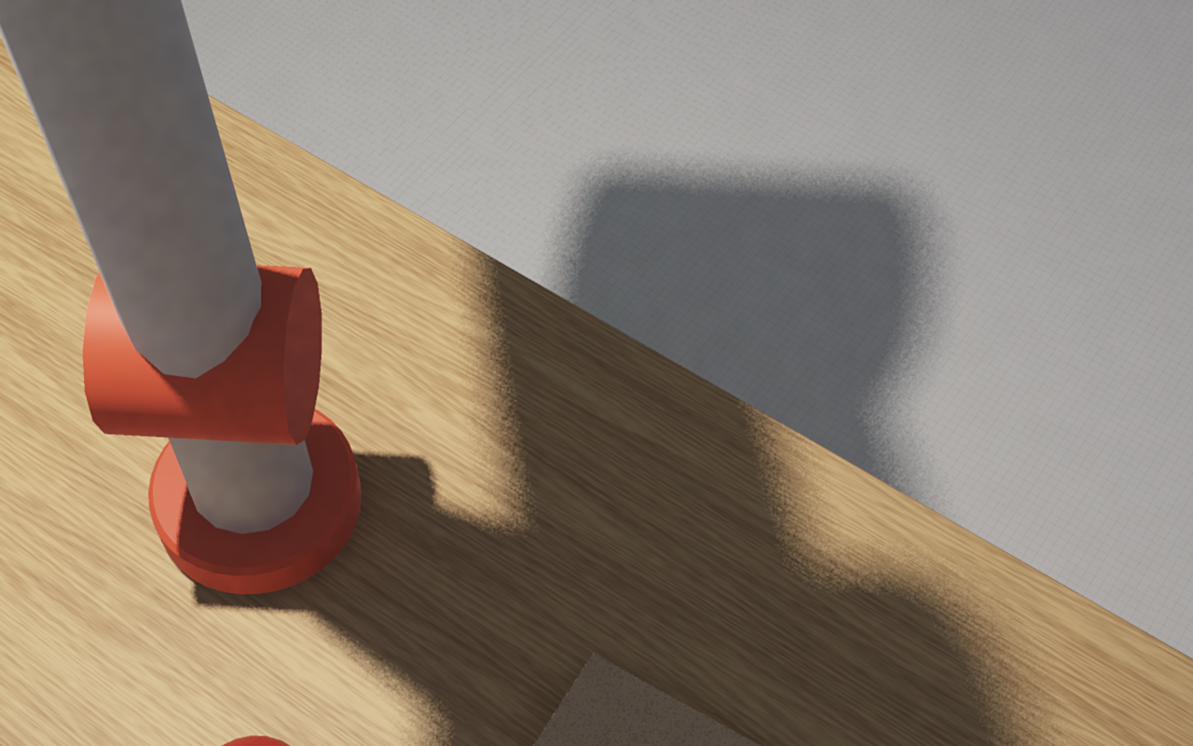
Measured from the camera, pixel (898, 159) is 2.2 m away.
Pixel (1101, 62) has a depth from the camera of 2.3 m.
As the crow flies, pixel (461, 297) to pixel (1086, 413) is 1.0 m.
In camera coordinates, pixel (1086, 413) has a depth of 2.0 m.
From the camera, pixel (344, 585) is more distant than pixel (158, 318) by 0.2 m.
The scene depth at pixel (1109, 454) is 2.0 m.
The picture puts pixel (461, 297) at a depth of 1.3 m.
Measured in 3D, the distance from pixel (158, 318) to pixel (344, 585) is 0.3 m.
